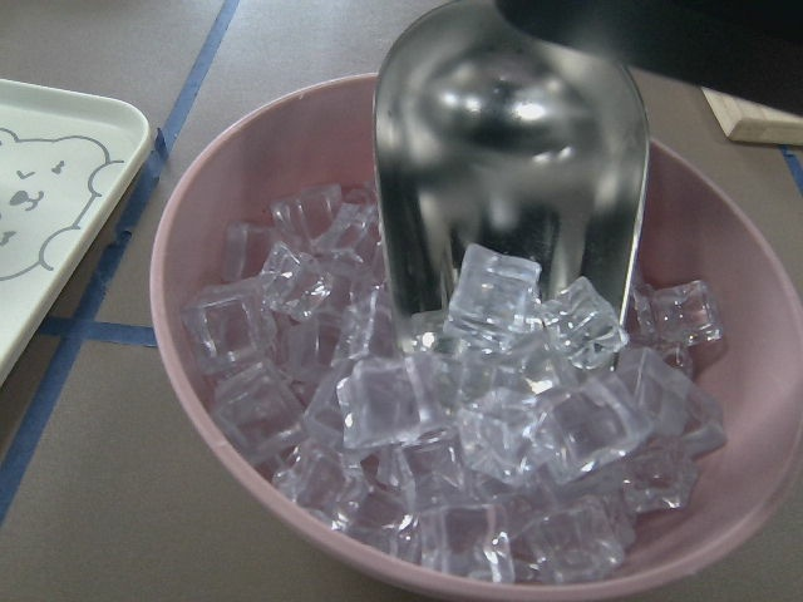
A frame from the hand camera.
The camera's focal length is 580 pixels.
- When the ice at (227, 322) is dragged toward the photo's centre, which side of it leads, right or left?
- right
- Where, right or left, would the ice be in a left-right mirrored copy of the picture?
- right
